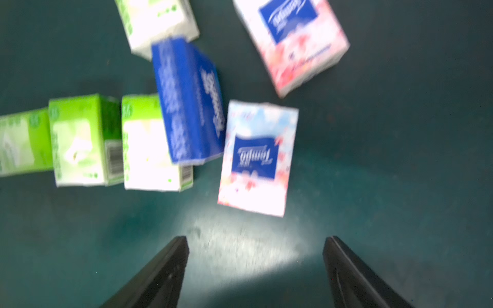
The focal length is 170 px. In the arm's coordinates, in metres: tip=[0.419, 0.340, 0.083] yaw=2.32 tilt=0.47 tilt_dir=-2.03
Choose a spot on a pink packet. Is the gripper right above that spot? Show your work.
Pink packet: at (257, 157)
Spot straight below the gripper: (266, 208)
Offset right in the picture ≈ -0.005 m
Offset up in the picture ≈ 0.046 m
Picture right, in the arm's axes = (cos(yaw), sin(yaw)) = (cos(2.32), sin(2.32)) = (-0.681, 0.732)
Picture up, in the arm's axes = (-sin(yaw), cos(yaw)) = (-0.732, -0.681)
Move = offset right × picture right + offset up × picture up = -0.005 × (-0.681, 0.732) + 0.046 × (-0.732, -0.681) = (-0.030, -0.035) m
Goal = tip + move = (0.419, 0.340) + (-0.030, -0.035) = (0.389, 0.305) m
Length of the move = √((-0.030)² + (-0.035)²) = 0.046 m
Lined up (within 0.02 m)? 0.046 ≥ 0.02, so no
